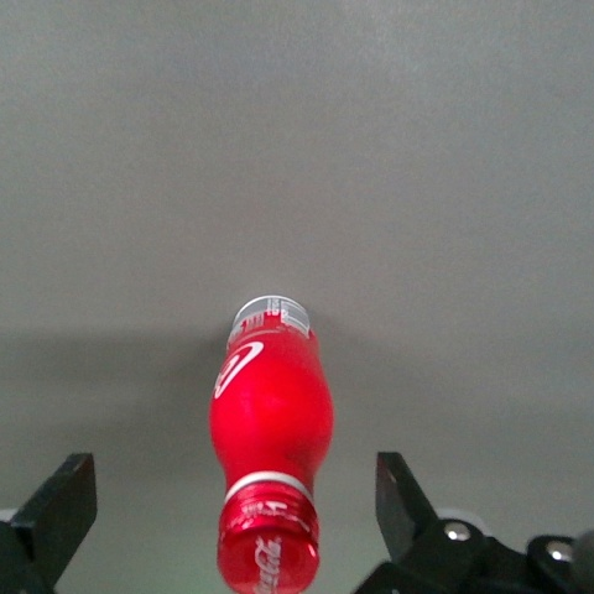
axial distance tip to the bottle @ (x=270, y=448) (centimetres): 0.6
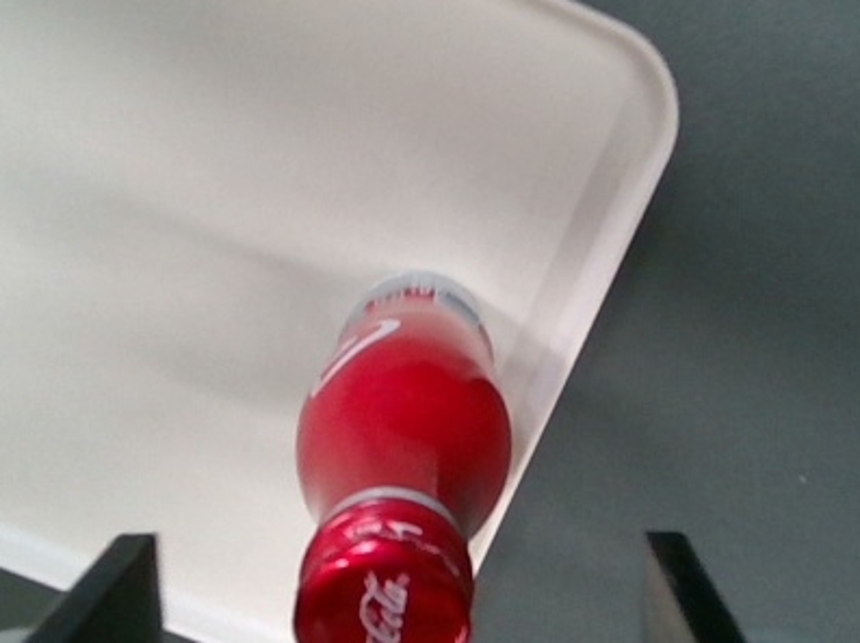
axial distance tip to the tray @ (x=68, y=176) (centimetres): 14.4
